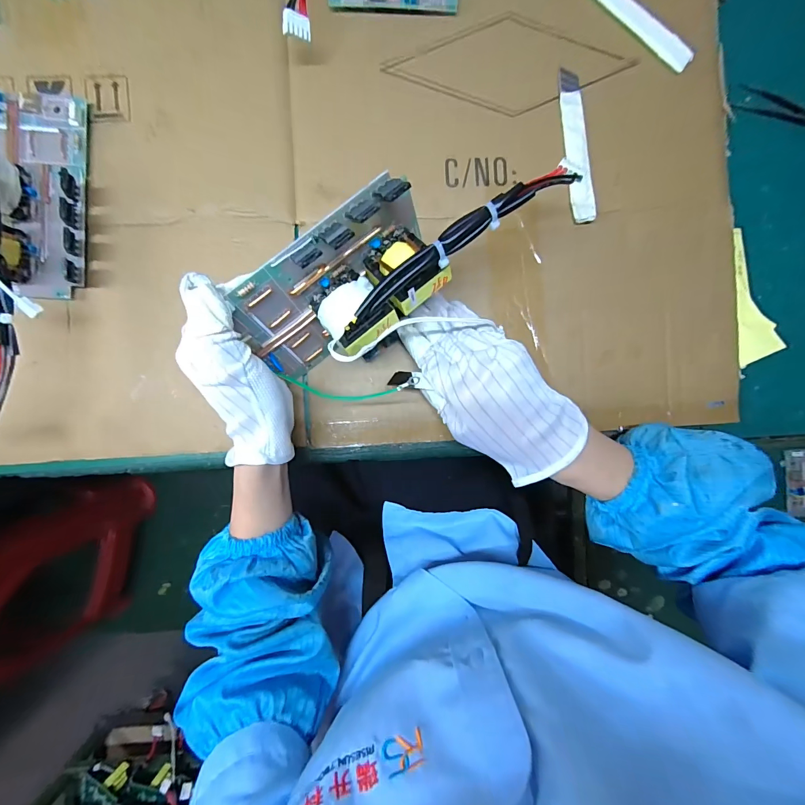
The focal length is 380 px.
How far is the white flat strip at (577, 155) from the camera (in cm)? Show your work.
Edges: (565, 69), (585, 224)
Physical size ≈ 14.1 cm
Apparent size = √((585 − 565)² + (224 − 69)²) = 156 px
Distance = focal length × physical size ÷ apparent size = 380 × 14.1 ÷ 156 = 34.3 cm
